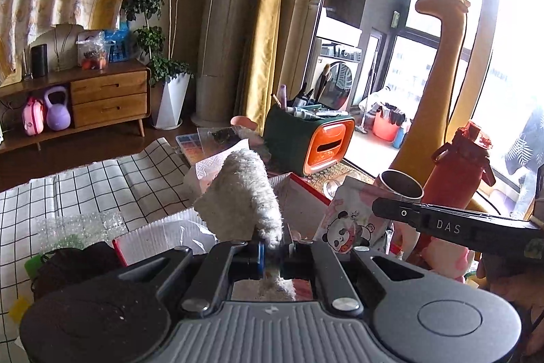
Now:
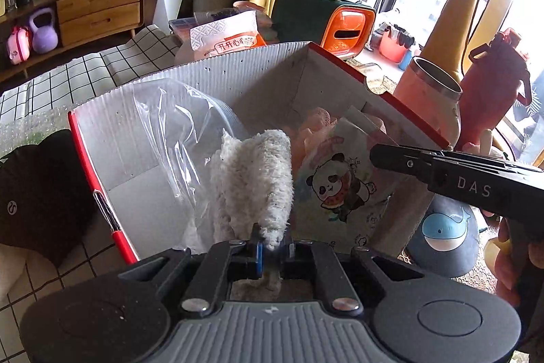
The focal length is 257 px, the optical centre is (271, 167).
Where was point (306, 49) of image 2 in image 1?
[288, 179]
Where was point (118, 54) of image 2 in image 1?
[133, 164]
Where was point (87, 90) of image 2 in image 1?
[110, 198]
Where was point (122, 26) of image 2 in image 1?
[131, 115]
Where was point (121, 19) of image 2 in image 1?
[129, 108]
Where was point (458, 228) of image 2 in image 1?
hidden
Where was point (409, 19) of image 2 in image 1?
[399, 94]
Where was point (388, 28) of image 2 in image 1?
[380, 108]
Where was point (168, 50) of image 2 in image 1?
[176, 167]
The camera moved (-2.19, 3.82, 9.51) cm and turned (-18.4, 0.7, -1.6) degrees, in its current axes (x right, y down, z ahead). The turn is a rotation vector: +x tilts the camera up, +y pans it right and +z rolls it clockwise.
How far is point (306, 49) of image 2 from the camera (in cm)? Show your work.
Same point in image 1: (288, 179)
Lens distortion: too large to triangulate
Estimated depth ≈ 29.9 cm
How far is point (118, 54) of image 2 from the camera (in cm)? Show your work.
Same point in image 1: (133, 164)
Lens distortion: too large to triangulate
Estimated depth ≈ 40.0 cm
